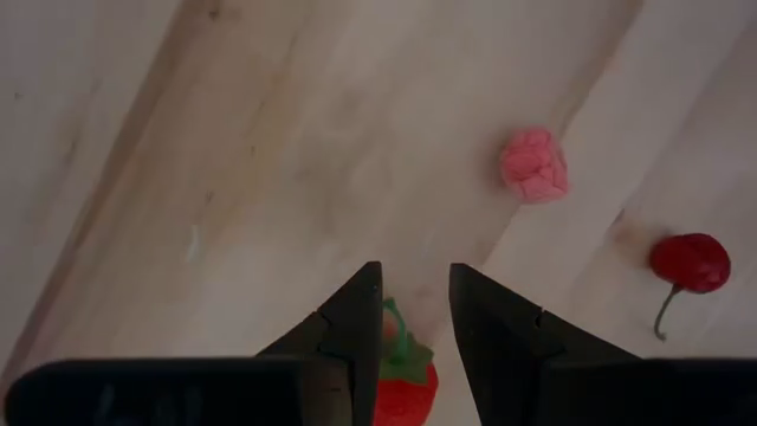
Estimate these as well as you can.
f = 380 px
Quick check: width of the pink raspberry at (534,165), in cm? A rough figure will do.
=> 3
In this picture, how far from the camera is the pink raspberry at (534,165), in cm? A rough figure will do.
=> 14
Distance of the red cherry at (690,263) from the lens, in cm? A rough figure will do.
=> 17
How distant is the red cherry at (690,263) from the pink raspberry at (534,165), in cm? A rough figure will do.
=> 9
